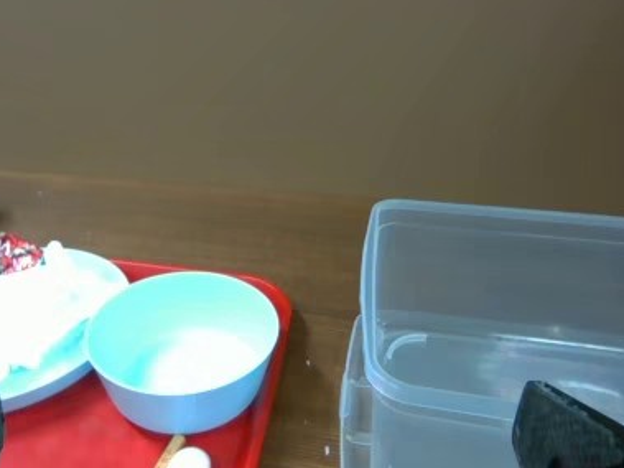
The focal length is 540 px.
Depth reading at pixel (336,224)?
Pixel (336,224) lies at roughly 0.566 meters from the camera.

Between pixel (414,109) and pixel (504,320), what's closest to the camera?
Depth-wise, of pixel (414,109) and pixel (504,320), the nearer is pixel (504,320).

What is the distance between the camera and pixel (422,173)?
The depth at pixel (422,173) is 0.614 meters.

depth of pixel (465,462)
In camera coordinates, pixel (465,462) has a depth of 0.251 meters.

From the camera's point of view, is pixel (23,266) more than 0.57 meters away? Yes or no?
No

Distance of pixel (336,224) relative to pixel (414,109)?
The vector from pixel (414,109) to pixel (336,224) has a length of 0.150 meters.

